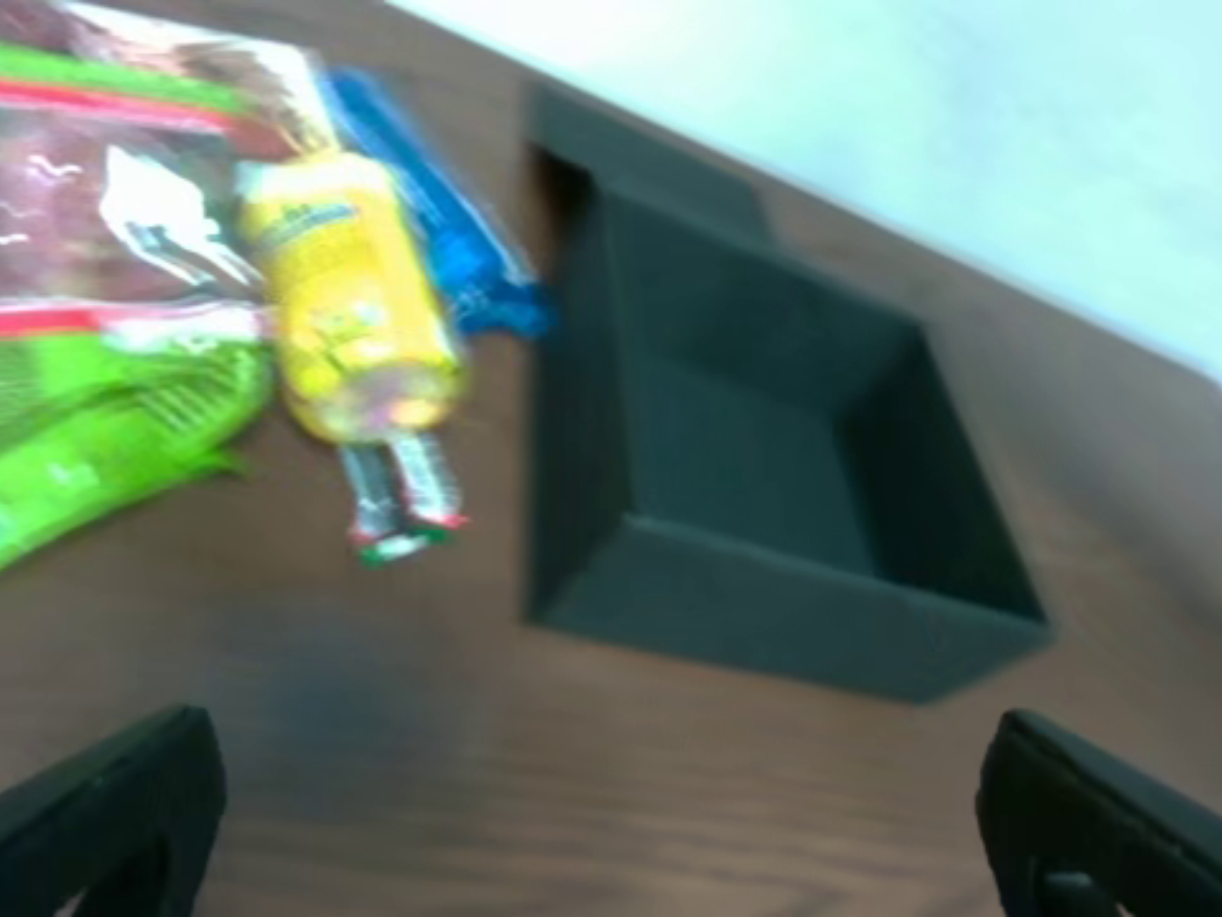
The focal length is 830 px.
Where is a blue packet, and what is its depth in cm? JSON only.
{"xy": [482, 276], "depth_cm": 35.4}
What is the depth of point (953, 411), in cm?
40.3
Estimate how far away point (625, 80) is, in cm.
62.1
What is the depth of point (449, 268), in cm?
35.2
